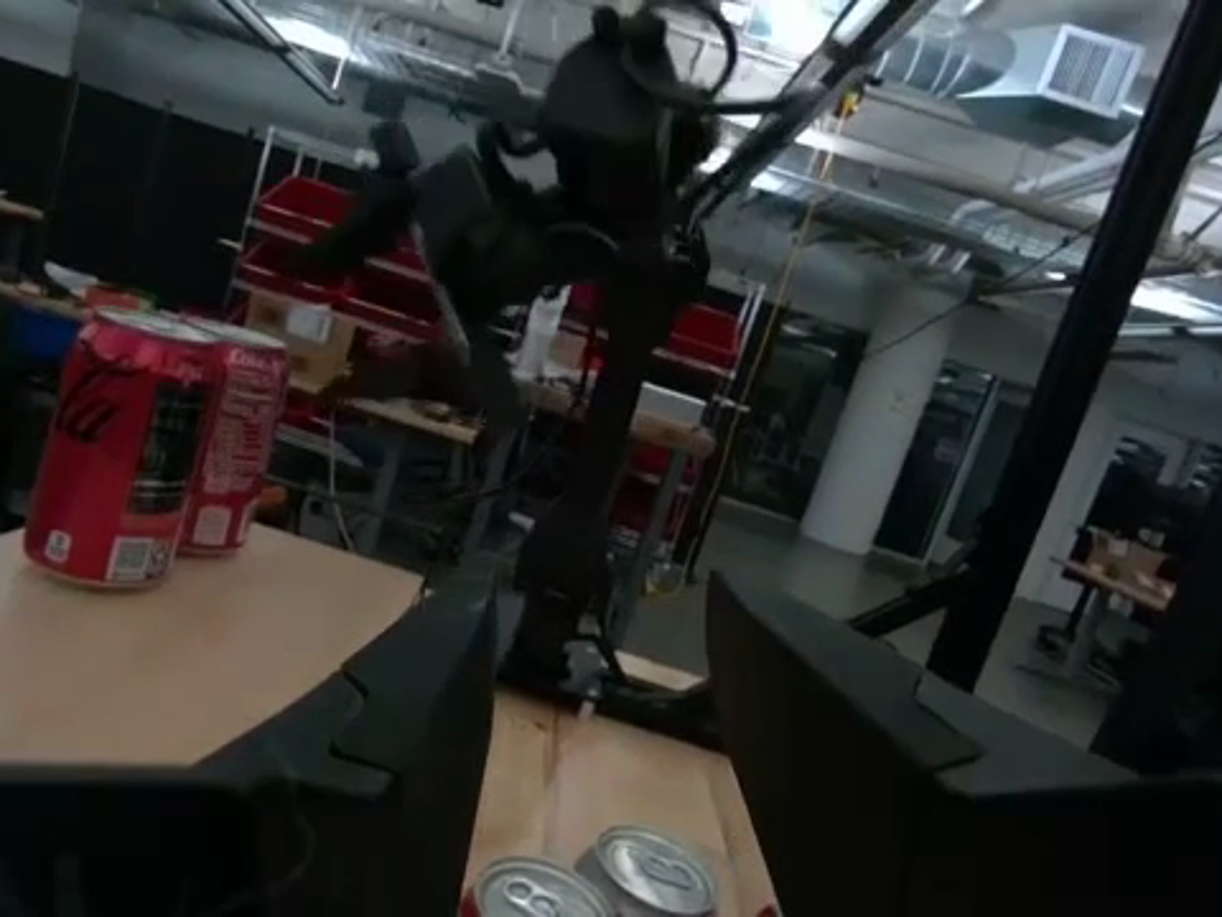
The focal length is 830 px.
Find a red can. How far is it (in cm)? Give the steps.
Position in the image: (138, 368)
Edges: (89, 585), (154, 315)
Apparent size = √((154 - 89)² + (585 - 315)²) = 278 px
Physical size ≈ 12.8 cm
Distance from the camera = focal length · physical size / apparent size = 830 · 12.8 / 278 = 38.2 cm
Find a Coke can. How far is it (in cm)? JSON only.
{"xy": [523, 877], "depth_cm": 32.6}
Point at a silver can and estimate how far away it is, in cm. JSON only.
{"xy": [647, 874], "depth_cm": 34.6}
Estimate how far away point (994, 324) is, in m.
4.720
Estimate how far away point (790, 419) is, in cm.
481.9
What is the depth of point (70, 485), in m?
0.368
